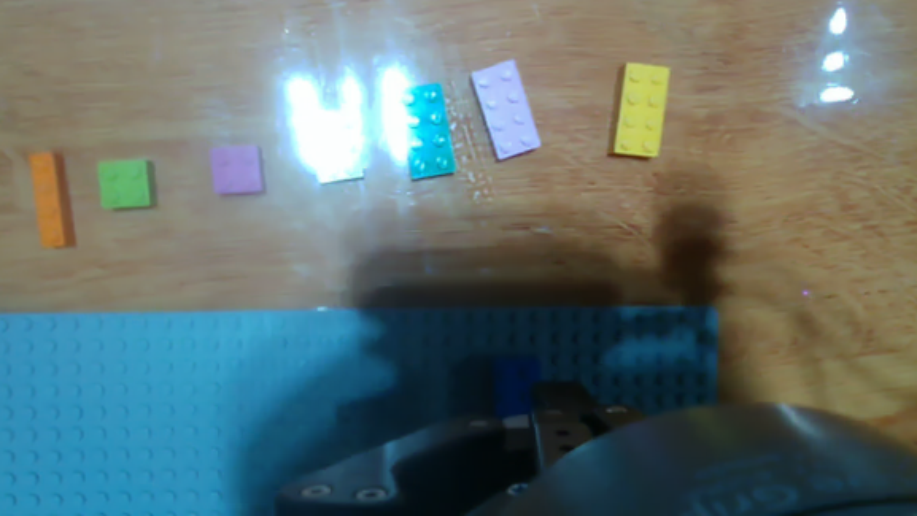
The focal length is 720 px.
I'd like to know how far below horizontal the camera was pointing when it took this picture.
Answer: 82°
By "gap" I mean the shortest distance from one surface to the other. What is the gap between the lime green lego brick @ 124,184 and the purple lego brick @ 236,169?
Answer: 0.02m
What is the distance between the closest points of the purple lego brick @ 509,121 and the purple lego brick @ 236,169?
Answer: 0.08m
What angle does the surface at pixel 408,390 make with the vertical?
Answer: 89°
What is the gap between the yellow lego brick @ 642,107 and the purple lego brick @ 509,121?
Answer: 0.03m
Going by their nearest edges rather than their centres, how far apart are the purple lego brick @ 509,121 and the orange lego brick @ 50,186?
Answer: 0.14m
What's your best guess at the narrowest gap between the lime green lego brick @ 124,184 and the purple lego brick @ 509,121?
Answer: 0.11m
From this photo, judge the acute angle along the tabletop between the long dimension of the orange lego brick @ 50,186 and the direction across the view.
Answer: 85°
